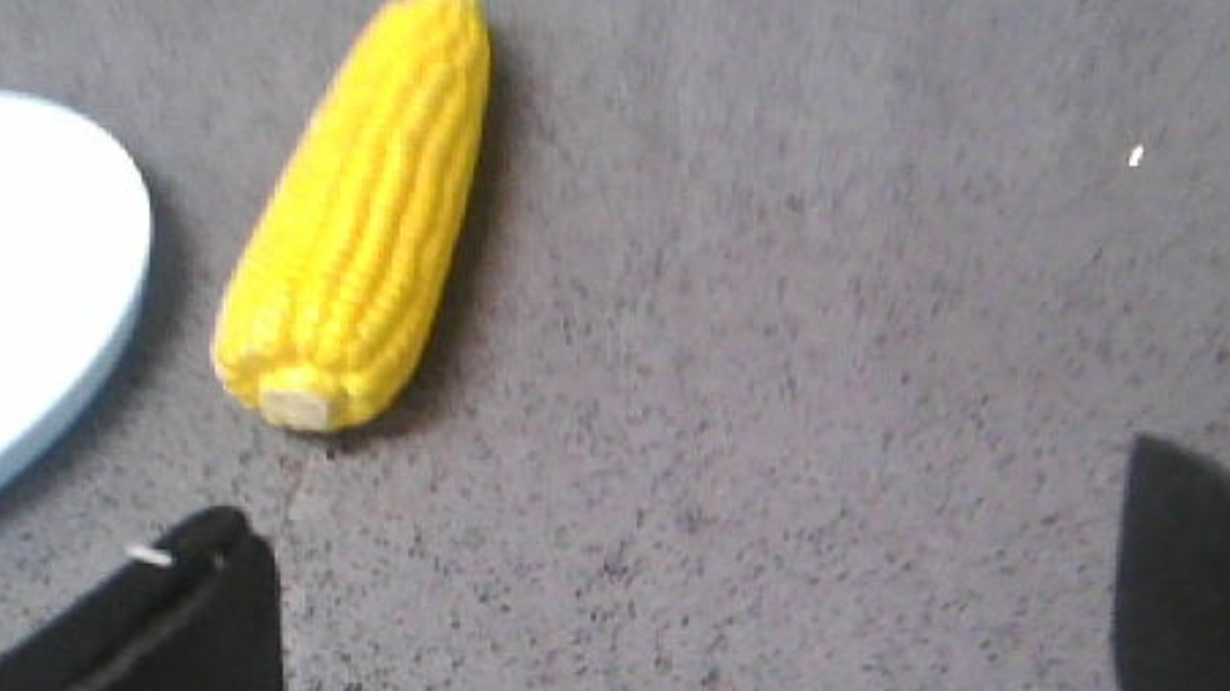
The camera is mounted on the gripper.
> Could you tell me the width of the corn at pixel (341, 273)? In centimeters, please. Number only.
5.0
